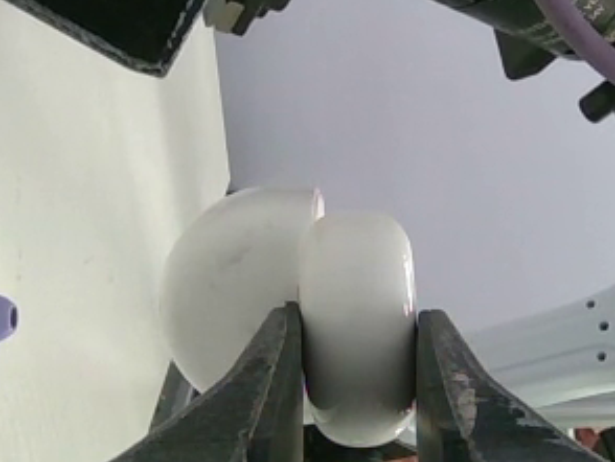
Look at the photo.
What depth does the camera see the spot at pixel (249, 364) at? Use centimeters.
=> around 11.1 cm
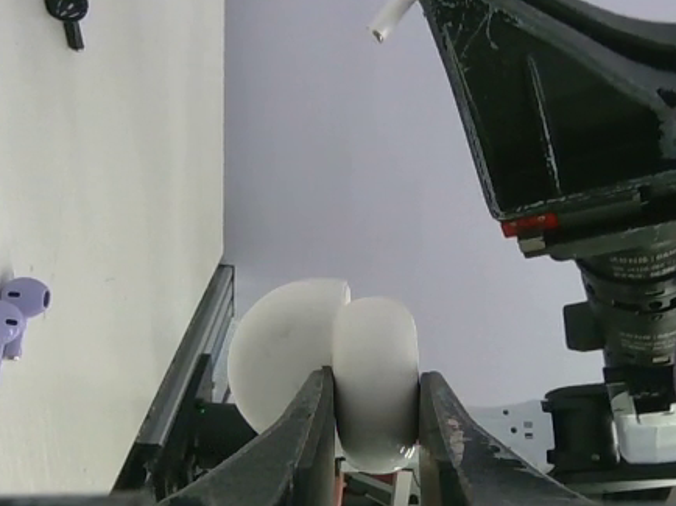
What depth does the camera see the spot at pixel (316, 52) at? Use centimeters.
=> around 74.9 cm
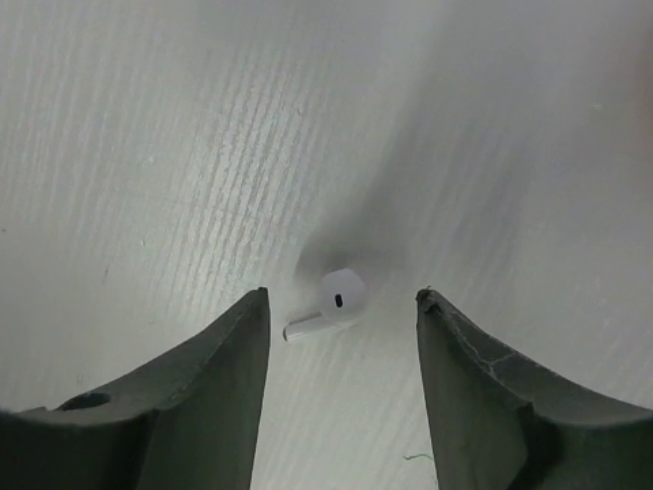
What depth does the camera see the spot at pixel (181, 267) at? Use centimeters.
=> around 17.4 cm
